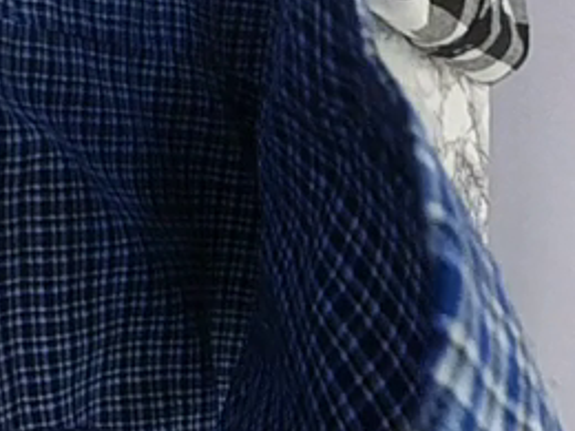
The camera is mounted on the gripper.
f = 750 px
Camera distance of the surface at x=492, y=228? 0.625 metres
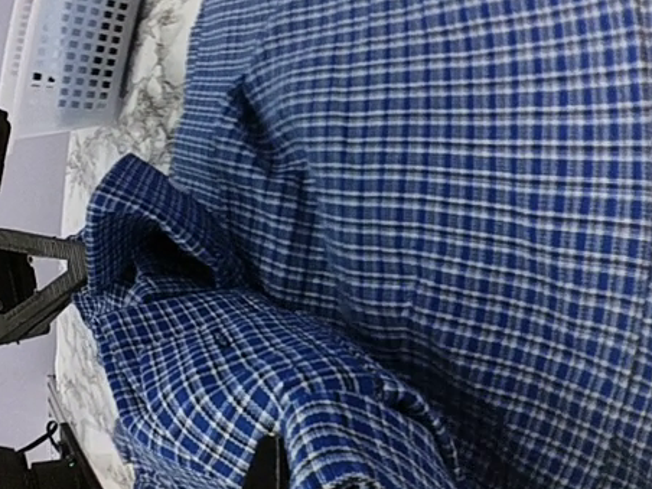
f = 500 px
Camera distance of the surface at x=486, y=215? 0.139 metres
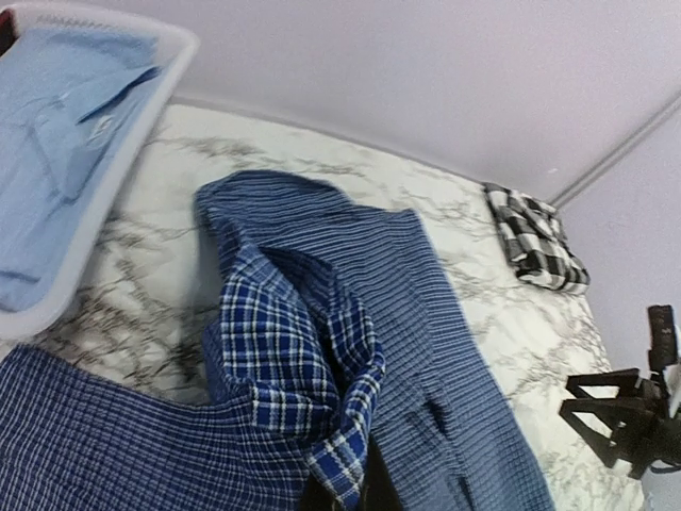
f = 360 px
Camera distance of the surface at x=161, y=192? 0.320 metres
